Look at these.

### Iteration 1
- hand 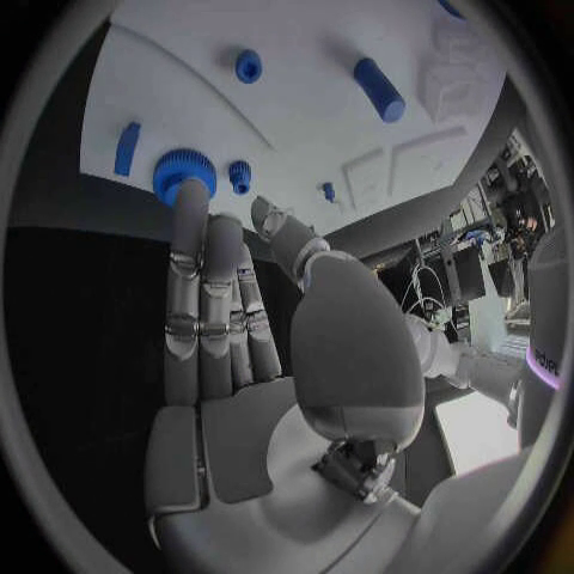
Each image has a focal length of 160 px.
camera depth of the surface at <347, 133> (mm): 120

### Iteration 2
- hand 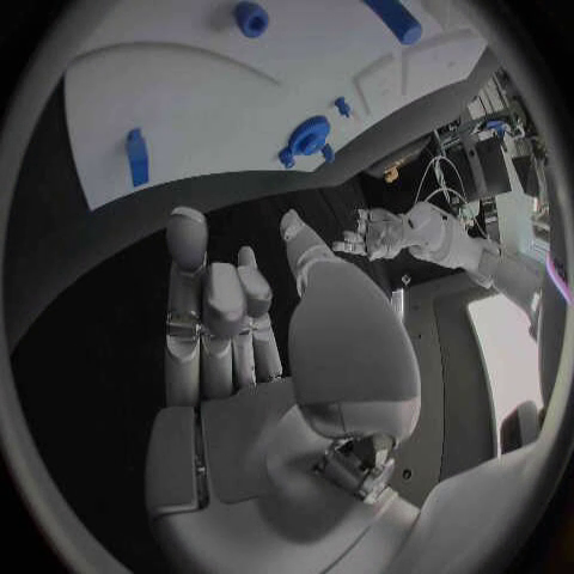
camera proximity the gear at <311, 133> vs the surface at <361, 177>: gear at <311, 133>

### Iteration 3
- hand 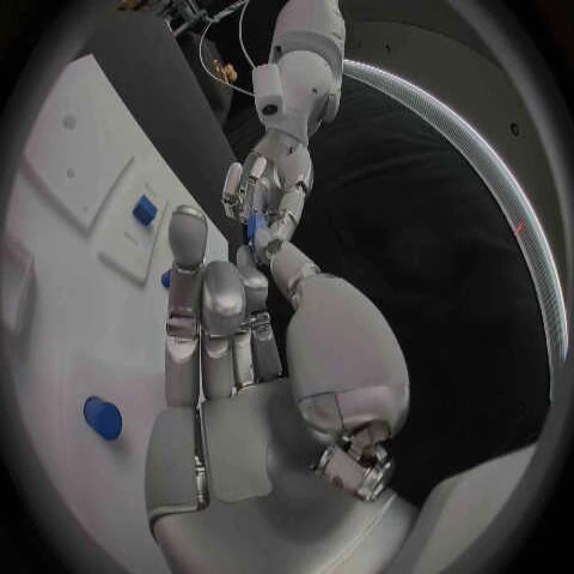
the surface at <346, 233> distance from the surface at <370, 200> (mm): 230
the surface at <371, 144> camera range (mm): 874
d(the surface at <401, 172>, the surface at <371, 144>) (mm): 304
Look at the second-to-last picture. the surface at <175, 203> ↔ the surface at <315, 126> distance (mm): 193
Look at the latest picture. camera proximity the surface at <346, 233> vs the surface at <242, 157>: surface at <346, 233>
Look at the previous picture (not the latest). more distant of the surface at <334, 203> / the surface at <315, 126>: surface at <334, 203>
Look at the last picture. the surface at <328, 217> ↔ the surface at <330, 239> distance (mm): 117
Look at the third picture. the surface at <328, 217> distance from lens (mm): 794
